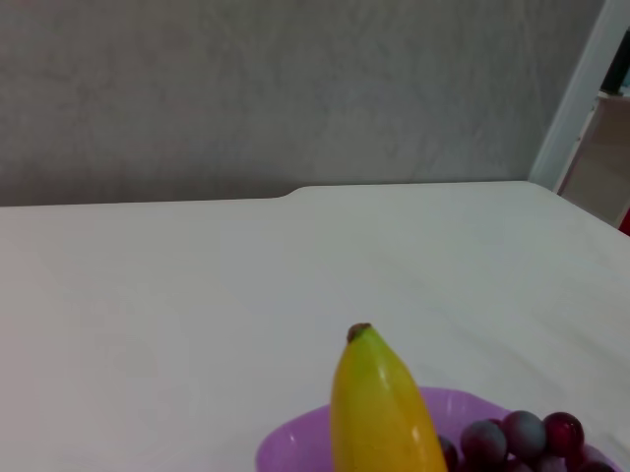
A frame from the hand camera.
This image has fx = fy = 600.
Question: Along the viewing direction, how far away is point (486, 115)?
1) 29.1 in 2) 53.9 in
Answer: 1

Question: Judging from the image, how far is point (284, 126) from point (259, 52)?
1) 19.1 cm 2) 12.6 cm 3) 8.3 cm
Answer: 3

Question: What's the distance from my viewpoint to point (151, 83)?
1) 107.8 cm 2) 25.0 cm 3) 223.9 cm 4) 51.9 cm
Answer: 4

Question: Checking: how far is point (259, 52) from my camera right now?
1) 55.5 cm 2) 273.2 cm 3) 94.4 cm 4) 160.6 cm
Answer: 1

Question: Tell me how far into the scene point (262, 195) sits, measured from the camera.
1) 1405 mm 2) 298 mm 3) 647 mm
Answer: 3

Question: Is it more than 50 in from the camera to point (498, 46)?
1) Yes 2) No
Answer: 2

